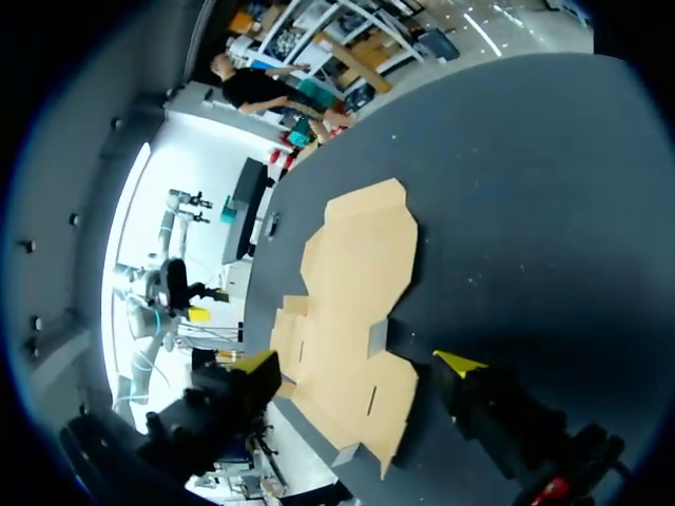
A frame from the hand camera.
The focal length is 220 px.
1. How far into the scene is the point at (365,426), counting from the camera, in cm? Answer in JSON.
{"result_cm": 23.3}
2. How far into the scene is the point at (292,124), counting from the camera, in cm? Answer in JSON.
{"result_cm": 283.0}
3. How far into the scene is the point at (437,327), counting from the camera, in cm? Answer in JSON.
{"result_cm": 19.9}
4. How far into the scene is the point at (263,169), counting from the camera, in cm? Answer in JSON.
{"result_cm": 130.8}
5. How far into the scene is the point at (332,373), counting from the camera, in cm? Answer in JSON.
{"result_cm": 30.6}
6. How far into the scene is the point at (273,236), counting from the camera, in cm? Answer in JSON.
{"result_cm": 66.4}
